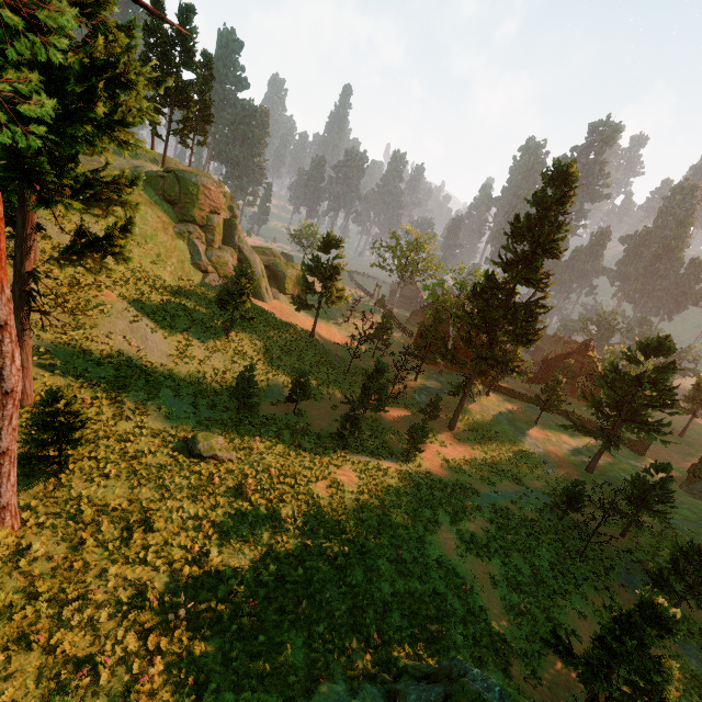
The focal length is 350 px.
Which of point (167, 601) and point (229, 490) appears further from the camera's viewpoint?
point (229, 490)

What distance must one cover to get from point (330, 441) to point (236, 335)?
13143 millimetres

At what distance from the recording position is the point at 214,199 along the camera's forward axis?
38.1 metres

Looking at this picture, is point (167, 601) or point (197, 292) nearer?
point (167, 601)

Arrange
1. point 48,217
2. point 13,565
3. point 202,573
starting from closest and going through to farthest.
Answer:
point 13,565, point 202,573, point 48,217

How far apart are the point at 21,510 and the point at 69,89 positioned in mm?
12207

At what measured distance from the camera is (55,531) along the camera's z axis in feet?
34.1

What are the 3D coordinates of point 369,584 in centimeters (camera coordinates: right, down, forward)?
(71, 919, 1384)

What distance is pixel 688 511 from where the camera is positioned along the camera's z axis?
29.3 m

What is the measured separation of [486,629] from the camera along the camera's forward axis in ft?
49.8

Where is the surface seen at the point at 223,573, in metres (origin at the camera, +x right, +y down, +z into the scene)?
(-4.02, 6.99, 11.05)

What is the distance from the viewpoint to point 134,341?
22062mm

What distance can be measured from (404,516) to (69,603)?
15219mm

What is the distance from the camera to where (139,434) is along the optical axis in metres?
16.2

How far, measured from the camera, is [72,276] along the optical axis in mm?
22656

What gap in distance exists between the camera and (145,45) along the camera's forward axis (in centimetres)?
4238

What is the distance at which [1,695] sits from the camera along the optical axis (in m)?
6.61

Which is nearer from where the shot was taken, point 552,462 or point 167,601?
point 167,601

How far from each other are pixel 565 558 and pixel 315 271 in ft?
102

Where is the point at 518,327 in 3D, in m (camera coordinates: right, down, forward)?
(13.54, -1.91, 28.41)

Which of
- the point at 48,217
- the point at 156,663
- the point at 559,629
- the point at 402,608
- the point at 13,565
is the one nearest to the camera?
the point at 156,663

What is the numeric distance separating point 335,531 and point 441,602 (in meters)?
5.41

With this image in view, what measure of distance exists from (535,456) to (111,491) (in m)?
34.9
